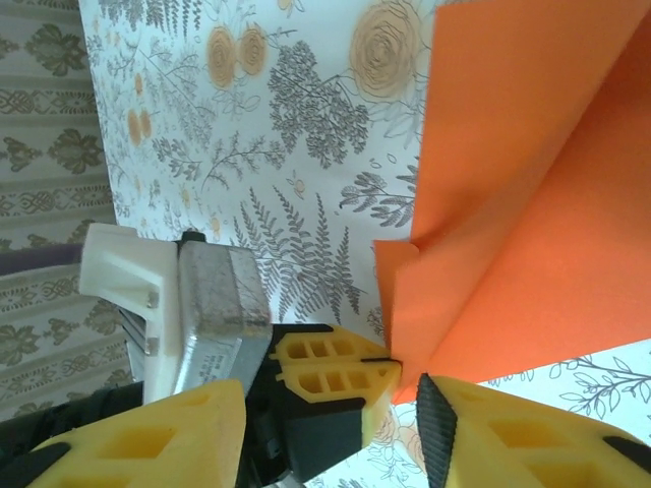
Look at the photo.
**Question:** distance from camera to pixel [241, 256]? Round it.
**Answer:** 5 in.

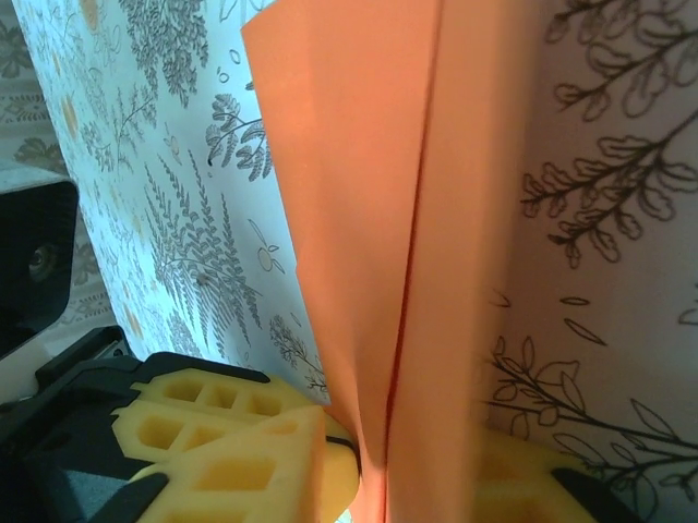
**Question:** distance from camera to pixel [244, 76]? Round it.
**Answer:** 4 in.

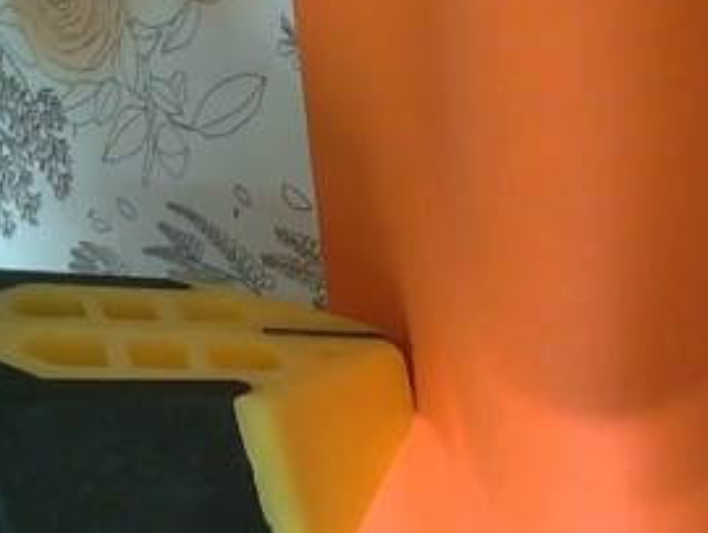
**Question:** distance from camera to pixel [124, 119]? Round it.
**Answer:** 8 in.

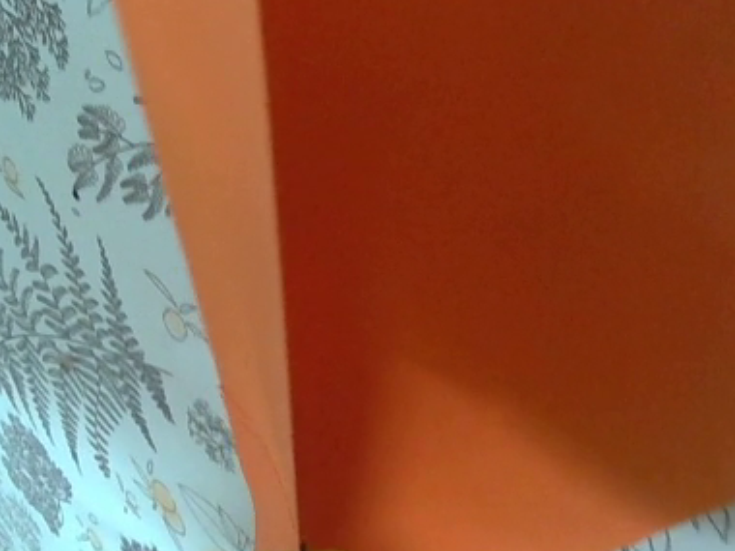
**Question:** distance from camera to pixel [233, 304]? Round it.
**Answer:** 6 in.

